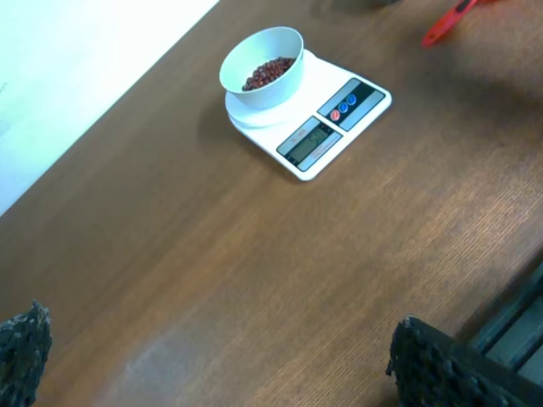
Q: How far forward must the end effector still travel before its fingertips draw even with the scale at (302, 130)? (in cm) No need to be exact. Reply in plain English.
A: The approach-axis offset between the TCP and the scale at (302, 130) is 40 centimeters.
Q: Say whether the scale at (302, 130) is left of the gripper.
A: No
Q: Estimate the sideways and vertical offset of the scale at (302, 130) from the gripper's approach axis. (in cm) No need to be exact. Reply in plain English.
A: The sideways and vertical offset from the gripper's axis to the scale at (302, 130) is 10 centimeters to the right and 5 centimeters down.
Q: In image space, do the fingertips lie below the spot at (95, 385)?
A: No.
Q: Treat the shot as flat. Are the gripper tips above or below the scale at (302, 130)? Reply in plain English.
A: The gripper tips appear below the scale at (302, 130) in the shot.
